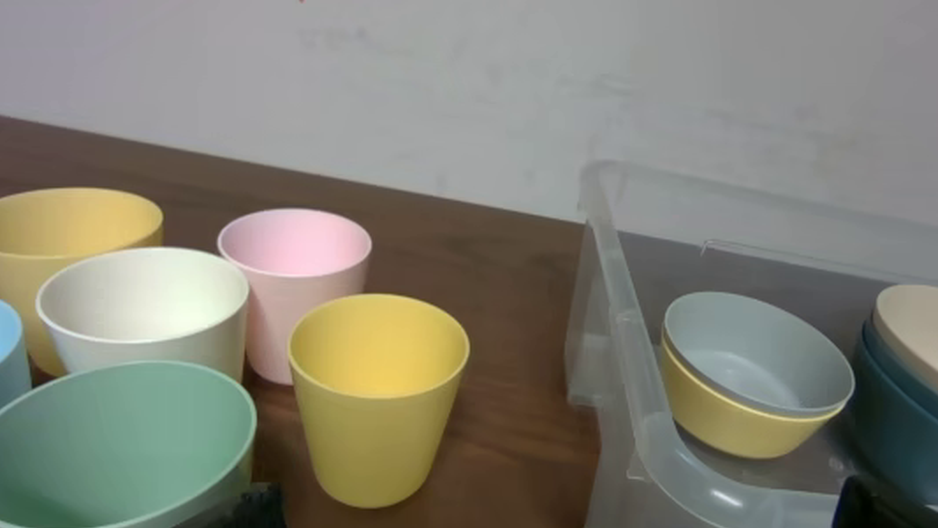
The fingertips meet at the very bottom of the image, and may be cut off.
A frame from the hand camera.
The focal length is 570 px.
**For the yellow cup near (379, 347), what's the left/right correction for the gripper in centimeters?**
left 8.7 cm

**fingertips—the blue bowl near (923, 456) distance in centimeters?**
31.1 cm

**Is the gripper to the left of the yellow bowl near (734, 428) in the image? Write 1 for yes and 0 for no.**
1

**Teleop check — nudging the hand 8 cm forward, would it still be short of the yellow bowl near (734, 428)? Write 1 for yes and 0 for no.**
1

**what depth is the yellow cup near (379, 347) at
(Unit: centimeters)**
29.2 cm

